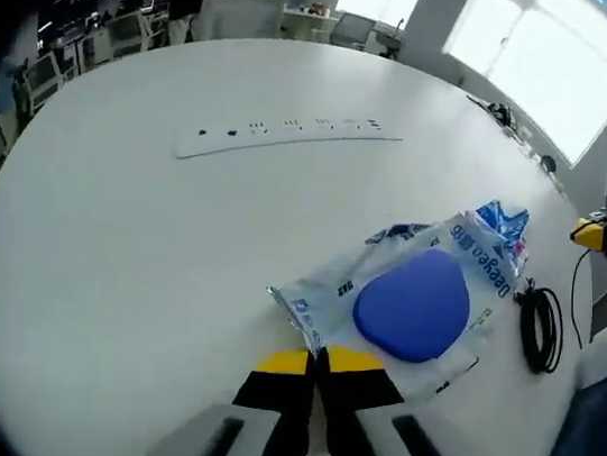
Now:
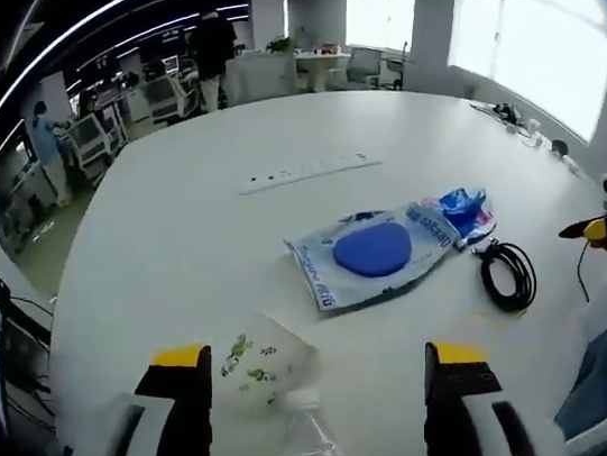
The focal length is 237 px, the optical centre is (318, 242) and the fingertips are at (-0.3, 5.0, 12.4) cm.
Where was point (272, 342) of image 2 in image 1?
out of view
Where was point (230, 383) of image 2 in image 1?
out of view
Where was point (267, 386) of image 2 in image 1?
out of view
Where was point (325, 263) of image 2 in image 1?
[342, 336]
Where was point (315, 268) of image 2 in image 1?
[326, 348]
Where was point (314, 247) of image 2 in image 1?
[324, 303]
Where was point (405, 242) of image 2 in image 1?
[460, 288]
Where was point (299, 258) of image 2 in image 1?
[298, 327]
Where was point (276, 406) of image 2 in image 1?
out of view
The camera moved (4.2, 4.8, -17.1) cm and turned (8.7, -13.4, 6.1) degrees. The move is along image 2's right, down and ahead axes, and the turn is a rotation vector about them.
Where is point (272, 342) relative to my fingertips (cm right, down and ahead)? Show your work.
Same point in image 1: out of view, so can't triangulate
Estimated depth ≈ 17.1 cm
Right of the camera ≈ -3.6 cm
Down from the camera ≈ 7.8 cm
From the fingertips = (right, down, depth) - fingertips = (-3.6, 7.8, 17.1) - (-0.3, 5.0, 12.4) = (-3.3, 2.8, 4.7) cm
Would closing now pinch that exact spot? no
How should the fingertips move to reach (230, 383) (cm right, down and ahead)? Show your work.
Same point in image 1: out of view, so can't triangulate
Estimated depth ≈ 15.5 cm
Right of the camera ≈ -7.0 cm
Down from the camera ≈ 11.2 cm
From the fingertips = (right, down, depth) - fingertips = (-7.0, 11.2, 15.5) - (-0.3, 5.0, 12.4) = (-6.7, 6.2, 3.1) cm
Would closing now pinch that exact spot? no
